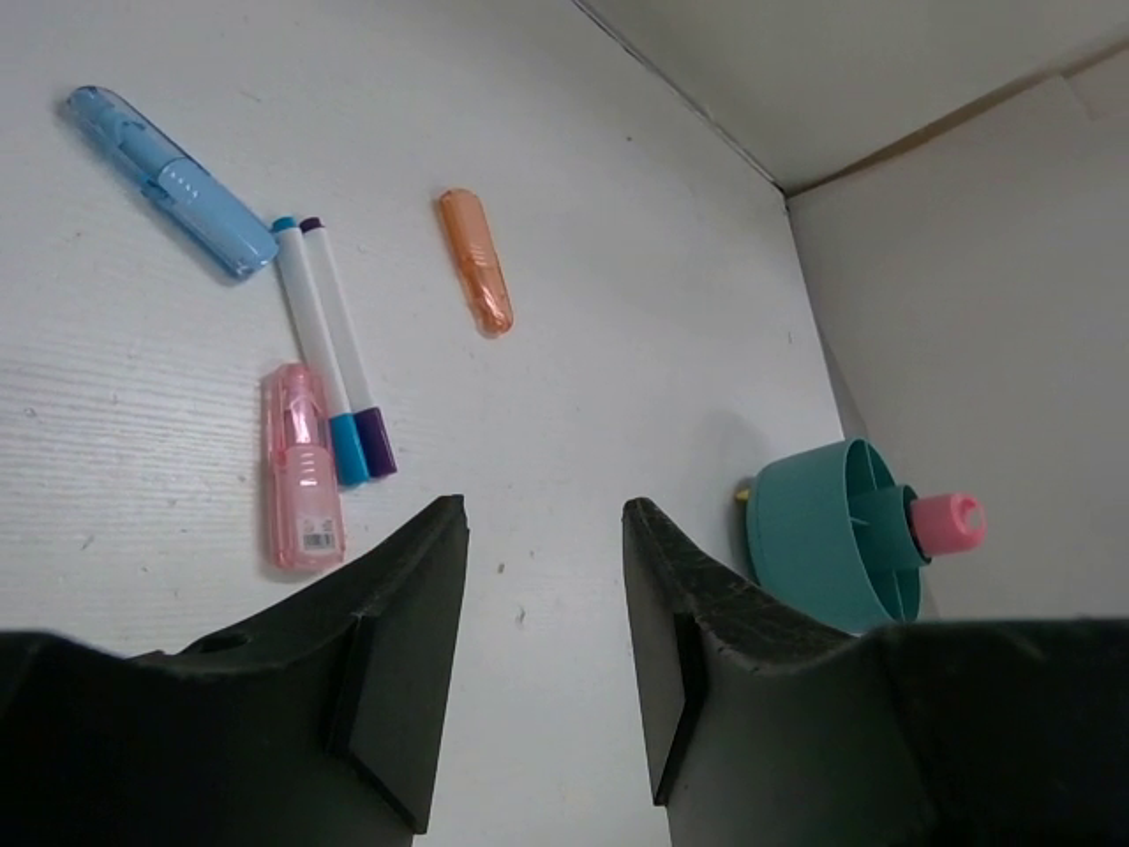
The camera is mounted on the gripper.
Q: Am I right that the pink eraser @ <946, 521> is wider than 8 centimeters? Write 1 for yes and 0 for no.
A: 0
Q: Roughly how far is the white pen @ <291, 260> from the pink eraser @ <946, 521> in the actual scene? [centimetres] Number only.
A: 44.8
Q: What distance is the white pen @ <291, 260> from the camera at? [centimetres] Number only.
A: 30.4
